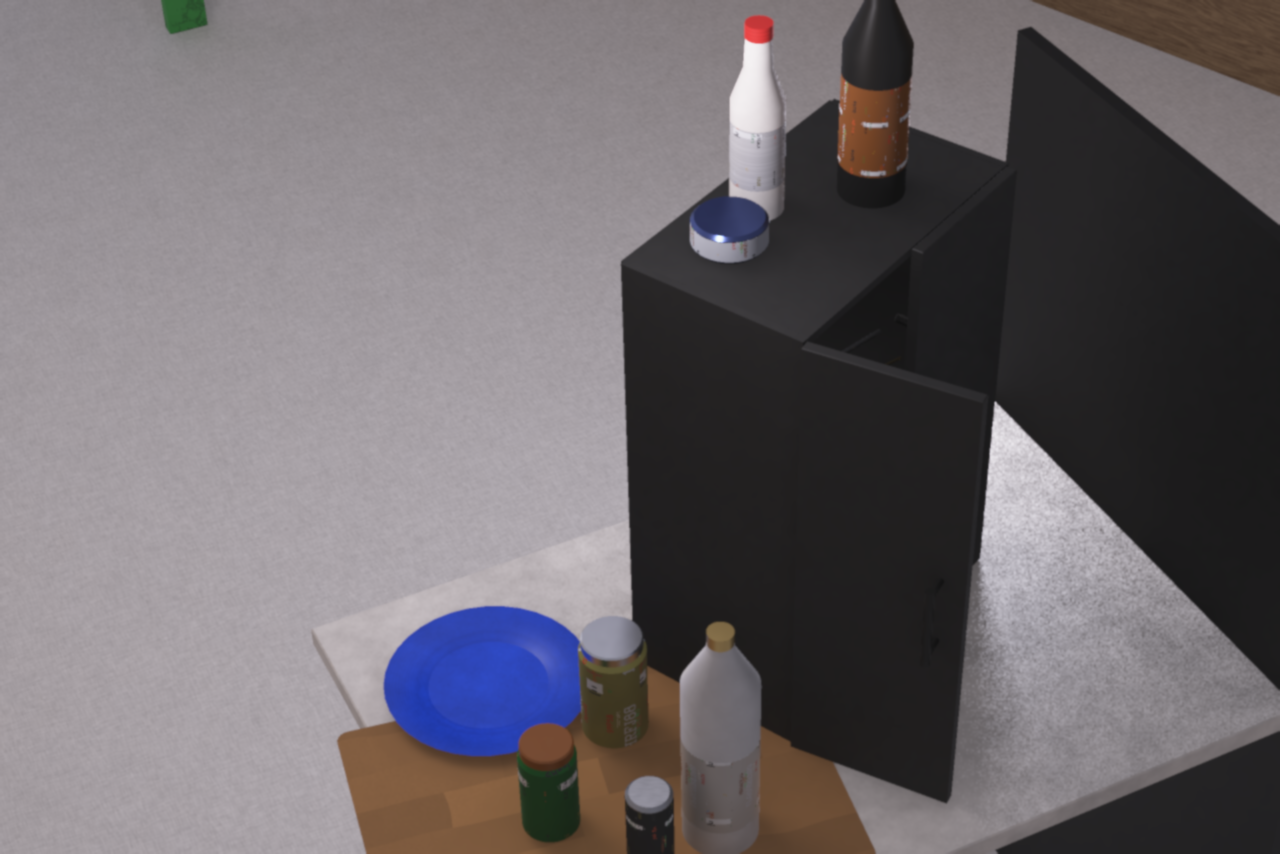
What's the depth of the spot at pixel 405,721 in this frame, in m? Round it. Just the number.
2.8
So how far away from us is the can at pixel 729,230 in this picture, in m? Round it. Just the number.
2.5
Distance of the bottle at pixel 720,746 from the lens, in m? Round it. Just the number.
2.6
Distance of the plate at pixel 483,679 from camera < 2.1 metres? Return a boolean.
False
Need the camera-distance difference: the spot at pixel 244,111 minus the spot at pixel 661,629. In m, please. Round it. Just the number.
2.6
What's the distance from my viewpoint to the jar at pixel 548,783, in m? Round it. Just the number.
2.6
